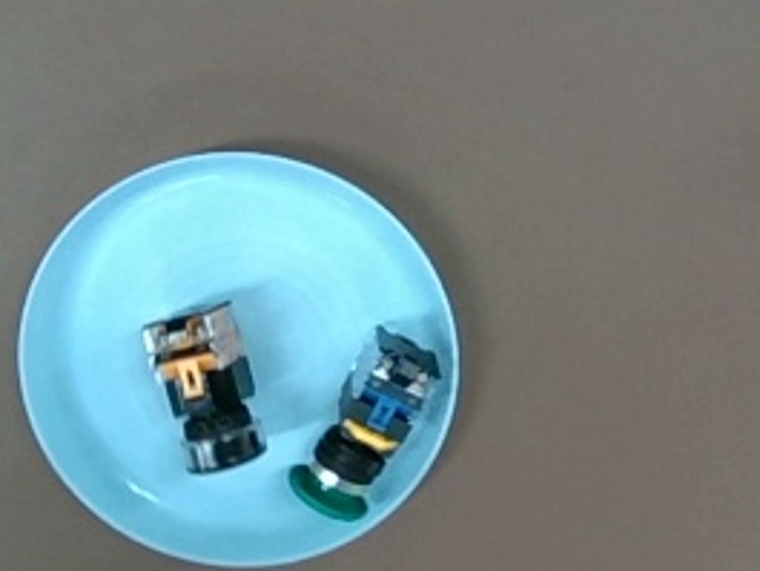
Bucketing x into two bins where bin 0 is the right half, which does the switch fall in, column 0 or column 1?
Column 1
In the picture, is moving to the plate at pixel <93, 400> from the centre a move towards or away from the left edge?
Towards
